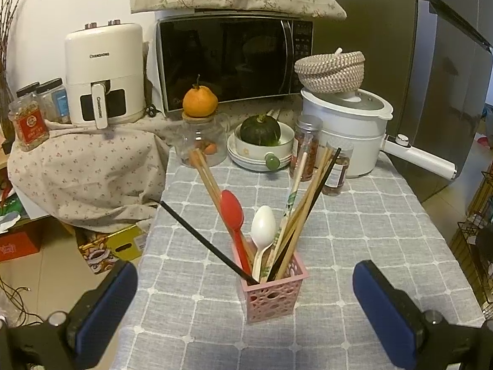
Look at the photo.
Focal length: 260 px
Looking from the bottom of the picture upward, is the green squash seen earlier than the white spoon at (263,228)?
no
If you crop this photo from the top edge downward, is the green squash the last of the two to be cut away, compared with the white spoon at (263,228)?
no
